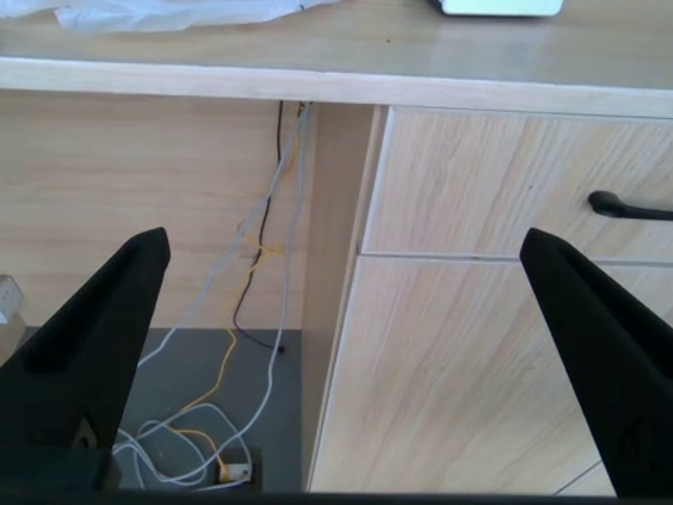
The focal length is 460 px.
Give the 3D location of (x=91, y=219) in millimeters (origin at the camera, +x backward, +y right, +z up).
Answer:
(-926, -505, 66)

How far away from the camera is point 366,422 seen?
2.020ft

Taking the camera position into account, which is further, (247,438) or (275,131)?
(247,438)

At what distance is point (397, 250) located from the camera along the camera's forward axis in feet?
1.312

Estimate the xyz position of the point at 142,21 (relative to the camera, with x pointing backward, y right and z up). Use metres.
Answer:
(-0.272, -0.116, 0.137)

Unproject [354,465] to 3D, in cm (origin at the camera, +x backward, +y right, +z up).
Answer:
(-73.0, 2.6, -34.0)

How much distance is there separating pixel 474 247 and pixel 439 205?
0.067m

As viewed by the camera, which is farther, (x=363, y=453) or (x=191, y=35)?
(x=363, y=453)

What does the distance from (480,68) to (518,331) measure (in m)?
0.306

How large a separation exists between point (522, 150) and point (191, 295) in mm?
938

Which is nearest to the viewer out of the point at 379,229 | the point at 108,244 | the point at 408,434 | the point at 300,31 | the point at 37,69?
the point at 37,69

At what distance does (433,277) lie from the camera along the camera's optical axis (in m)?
0.423

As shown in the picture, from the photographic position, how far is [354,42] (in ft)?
0.985

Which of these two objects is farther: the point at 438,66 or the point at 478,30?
the point at 478,30

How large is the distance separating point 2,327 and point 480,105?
3.848ft

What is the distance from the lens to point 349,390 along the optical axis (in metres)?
0.543

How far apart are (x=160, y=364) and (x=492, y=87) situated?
41.58 inches

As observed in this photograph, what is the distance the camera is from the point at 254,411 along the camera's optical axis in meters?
1.073

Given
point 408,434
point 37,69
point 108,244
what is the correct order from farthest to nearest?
point 108,244 > point 408,434 > point 37,69

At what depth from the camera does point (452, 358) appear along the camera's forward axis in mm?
524

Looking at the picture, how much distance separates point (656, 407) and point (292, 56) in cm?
26.4

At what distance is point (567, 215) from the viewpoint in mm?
377

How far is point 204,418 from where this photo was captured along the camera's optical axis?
3.452 feet
